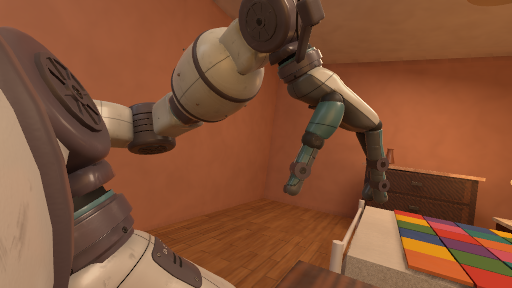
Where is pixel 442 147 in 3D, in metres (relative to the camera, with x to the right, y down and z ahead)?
(3.092, 0.058, 4.033)

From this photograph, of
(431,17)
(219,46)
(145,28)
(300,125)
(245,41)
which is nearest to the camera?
(245,41)

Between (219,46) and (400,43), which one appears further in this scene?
(400,43)

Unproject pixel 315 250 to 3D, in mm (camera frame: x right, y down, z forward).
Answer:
(692, 1238, 2827)

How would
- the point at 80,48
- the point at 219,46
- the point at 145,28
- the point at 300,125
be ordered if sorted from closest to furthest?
the point at 219,46 → the point at 80,48 → the point at 145,28 → the point at 300,125

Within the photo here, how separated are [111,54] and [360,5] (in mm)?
2860

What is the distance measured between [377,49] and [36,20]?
437.1 centimetres

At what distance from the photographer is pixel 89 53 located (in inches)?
80.46

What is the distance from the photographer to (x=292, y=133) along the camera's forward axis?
5.252 m

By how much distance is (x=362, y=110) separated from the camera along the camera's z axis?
0.326m

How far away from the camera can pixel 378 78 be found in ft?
14.942

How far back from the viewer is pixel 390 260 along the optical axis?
4.180 ft

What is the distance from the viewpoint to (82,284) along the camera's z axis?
0.382 ft

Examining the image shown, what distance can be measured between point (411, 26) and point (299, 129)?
2.570m

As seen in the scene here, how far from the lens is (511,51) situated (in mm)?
3605

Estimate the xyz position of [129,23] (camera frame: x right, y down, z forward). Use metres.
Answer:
(-1.206, -1.148, 2.318)

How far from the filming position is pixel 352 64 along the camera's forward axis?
478.7 centimetres

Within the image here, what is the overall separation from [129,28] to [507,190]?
5.441 meters

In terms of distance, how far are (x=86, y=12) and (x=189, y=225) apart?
2452 mm

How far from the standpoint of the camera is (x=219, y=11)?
3449mm

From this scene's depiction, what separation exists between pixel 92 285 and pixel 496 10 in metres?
4.185

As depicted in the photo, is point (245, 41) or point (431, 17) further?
point (431, 17)

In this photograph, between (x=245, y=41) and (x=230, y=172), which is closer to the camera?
(x=245, y=41)
